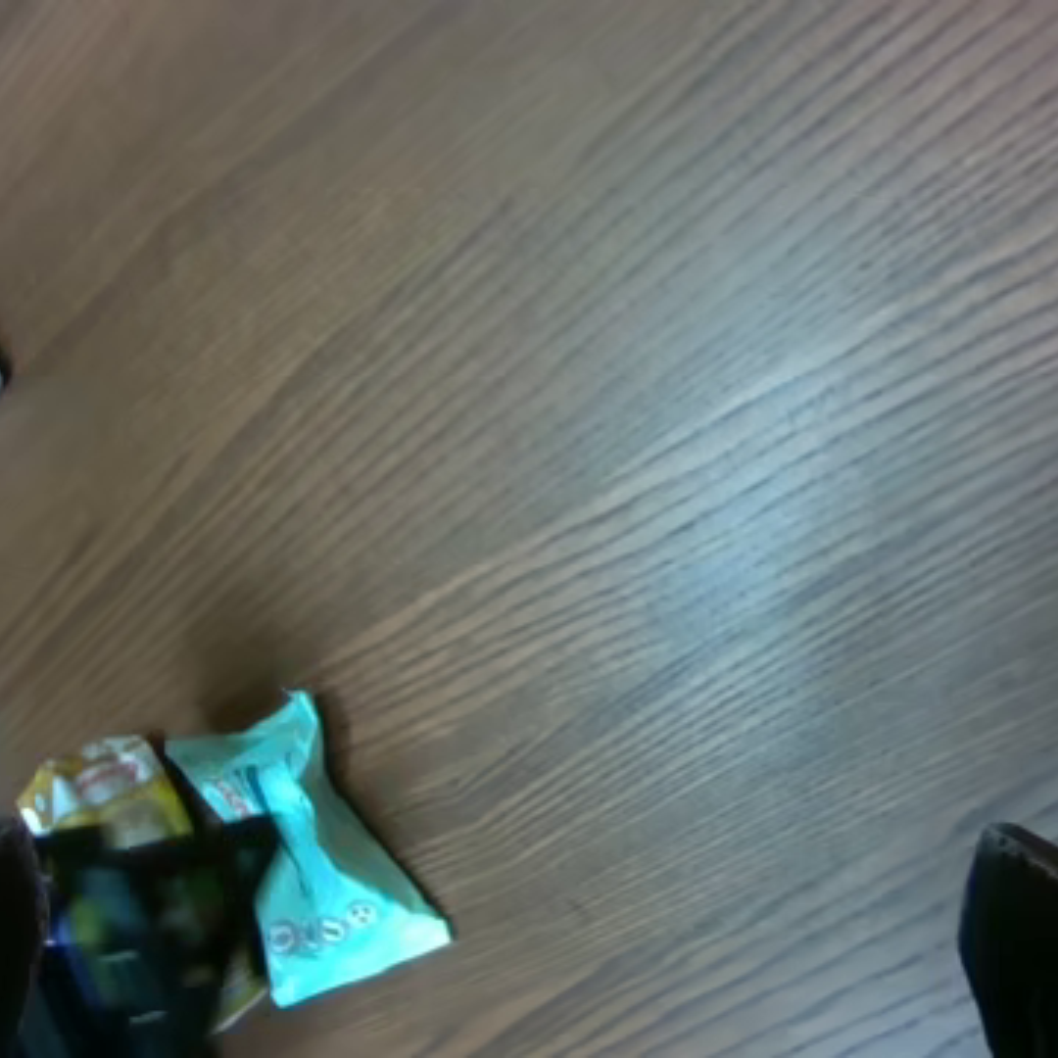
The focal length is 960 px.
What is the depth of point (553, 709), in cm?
38.8
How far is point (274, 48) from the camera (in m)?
0.432
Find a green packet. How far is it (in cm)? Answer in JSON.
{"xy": [345, 915], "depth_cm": 39.3}
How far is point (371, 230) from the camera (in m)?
0.415
